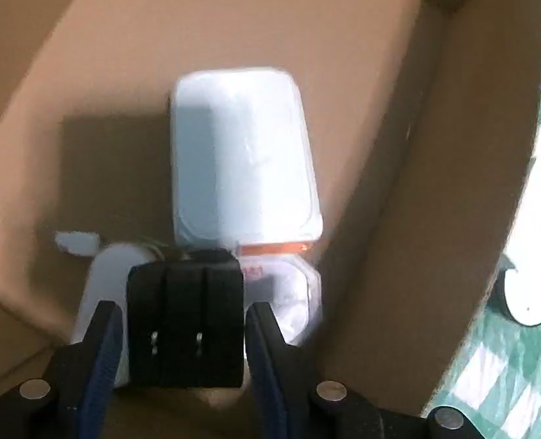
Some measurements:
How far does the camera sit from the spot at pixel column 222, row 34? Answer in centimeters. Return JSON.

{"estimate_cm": 21.4}

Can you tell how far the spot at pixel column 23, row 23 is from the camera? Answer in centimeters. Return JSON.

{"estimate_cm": 17.2}

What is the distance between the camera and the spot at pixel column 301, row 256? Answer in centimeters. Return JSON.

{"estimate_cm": 21.4}

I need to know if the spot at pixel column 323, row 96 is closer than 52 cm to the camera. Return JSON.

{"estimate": true}

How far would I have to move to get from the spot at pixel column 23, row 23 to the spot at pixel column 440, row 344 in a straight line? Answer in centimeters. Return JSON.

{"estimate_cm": 24.3}

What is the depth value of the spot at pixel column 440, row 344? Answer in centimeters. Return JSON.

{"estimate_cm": 11.7}

